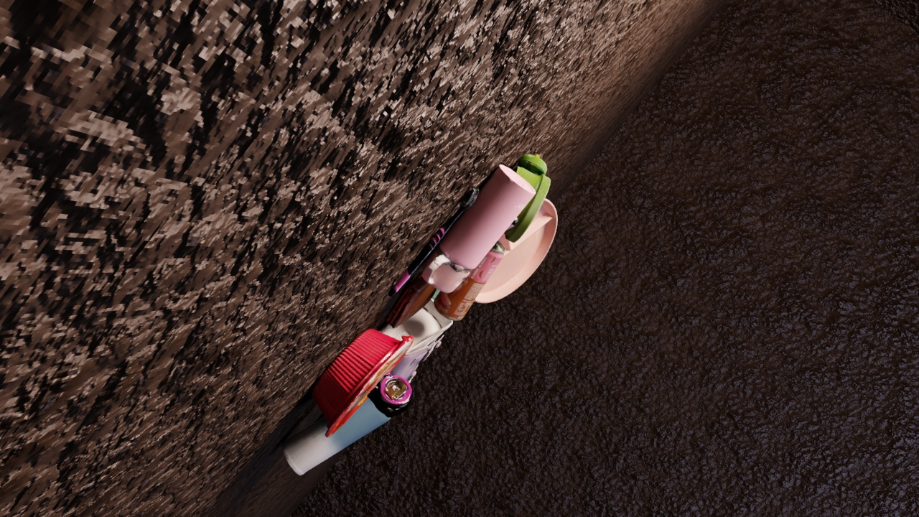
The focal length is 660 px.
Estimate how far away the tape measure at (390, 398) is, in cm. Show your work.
Opposite edges: (405, 379), (379, 411)
Actual size parallel to the image plane ≈ 6.0 cm
Size in the image = √((405 - 379)² + (411 - 379)²) = 41 px
Depth = focal length · actual size / size in the image = 660 · 6.0 / 41 = 96.6 cm
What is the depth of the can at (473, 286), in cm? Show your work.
Opposite edges: (439, 313), (504, 247)
Actual size parallel to the image plane ≈ 15.2 cm
Size in the image = √((504 - 439)² + (313 - 247)²) = 93 px
Depth = focal length · actual size / size in the image = 660 · 15.2 / 93 = 107.9 cm
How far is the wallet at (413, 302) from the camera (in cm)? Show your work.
Opposite edges: (429, 275), (386, 323)
Actual size parallel to the image plane ≈ 10.4 cm
Size in the image = √((429 - 386)² + (323 - 275)²) = 64 px
Depth = focal length · actual size / size in the image = 660 · 10.4 / 64 = 107.2 cm
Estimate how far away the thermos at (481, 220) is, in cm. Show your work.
Opposite edges: (519, 175), (434, 287)
Actual size parallel to the image plane ≈ 20.1 cm
Size in the image = √((519 - 434)² + (287 - 175)²) = 141 px
Depth = focal length · actual size / size in the image = 660 · 20.1 / 141 = 94.1 cm
